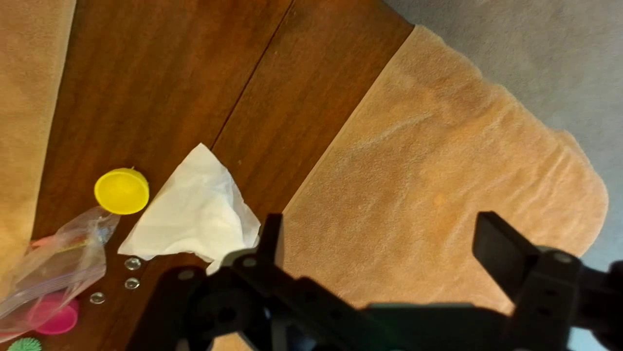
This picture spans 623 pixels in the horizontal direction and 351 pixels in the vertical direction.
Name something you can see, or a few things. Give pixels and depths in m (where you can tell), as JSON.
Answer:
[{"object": "yellow bowl", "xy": [121, 191], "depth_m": 0.444}, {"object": "white cloth", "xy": [194, 214], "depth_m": 0.492}, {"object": "clear plastic bag", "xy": [73, 265]}]

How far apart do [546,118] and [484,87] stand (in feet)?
3.807

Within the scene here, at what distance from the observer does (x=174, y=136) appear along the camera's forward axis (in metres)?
0.453

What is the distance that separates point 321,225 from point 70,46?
389mm

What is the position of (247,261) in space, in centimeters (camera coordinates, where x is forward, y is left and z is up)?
(11.5, 2.2, -2.7)

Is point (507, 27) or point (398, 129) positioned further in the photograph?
point (507, 27)

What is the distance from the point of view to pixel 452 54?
1.578ft

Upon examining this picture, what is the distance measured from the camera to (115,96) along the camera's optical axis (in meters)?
0.419

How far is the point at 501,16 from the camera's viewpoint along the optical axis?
4.033 ft

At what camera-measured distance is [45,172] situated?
438mm

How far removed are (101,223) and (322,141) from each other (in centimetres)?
30.8

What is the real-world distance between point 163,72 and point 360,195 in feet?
1.038

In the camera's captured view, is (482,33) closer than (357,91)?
No

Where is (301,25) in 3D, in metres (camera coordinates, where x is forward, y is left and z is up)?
(0.430, 0.015, 0.184)

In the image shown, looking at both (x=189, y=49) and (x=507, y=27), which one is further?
(x=507, y=27)

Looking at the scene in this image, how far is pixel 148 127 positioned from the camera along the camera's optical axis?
0.442 metres

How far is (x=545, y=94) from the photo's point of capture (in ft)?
4.570

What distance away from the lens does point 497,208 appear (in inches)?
24.43
